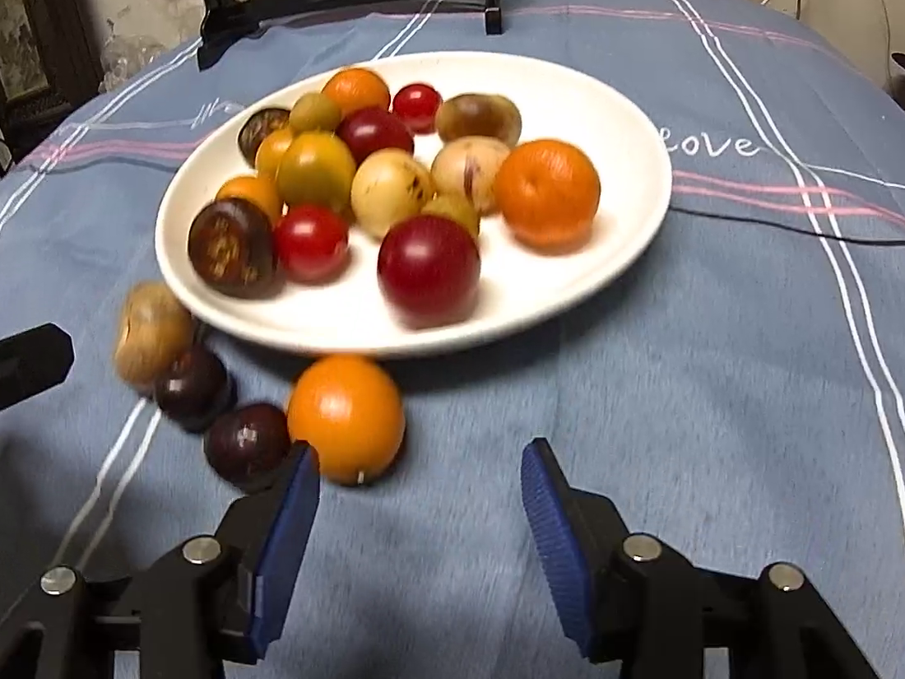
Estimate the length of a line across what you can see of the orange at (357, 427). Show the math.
True span ~ 3.9 cm
Edge pixels: (307, 369), (390, 465)
Apparent span = sqrt((390 - 307)**2 + (465 - 369)**2) = 127 px
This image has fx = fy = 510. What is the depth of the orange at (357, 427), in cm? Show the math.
Distance = focal length * true span / apparent span = 510 * 3.9 / 127 = 15.7 cm
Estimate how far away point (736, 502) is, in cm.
13.4
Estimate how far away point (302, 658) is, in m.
0.122
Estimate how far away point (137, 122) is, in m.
0.408
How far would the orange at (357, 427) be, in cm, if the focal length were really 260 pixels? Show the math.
Distance = focal length * true span / apparent span = 260 * 3.9 / 127 = 8.0 cm
